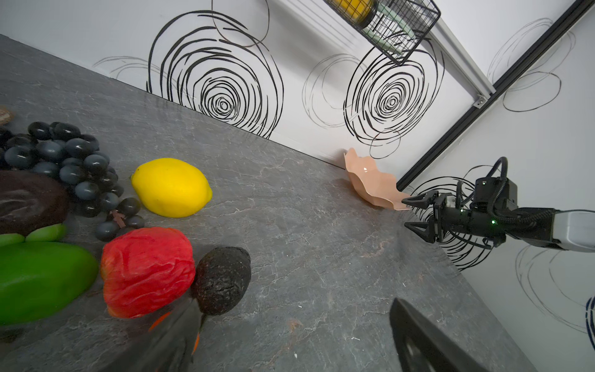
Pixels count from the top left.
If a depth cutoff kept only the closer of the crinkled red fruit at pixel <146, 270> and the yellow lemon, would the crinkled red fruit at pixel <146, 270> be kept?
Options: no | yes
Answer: yes
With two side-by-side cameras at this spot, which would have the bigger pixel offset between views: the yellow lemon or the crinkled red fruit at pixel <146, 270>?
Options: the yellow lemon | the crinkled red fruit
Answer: the crinkled red fruit
